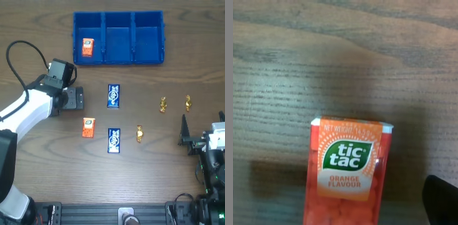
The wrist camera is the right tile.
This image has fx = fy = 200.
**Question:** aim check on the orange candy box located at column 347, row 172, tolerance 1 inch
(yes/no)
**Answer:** Yes

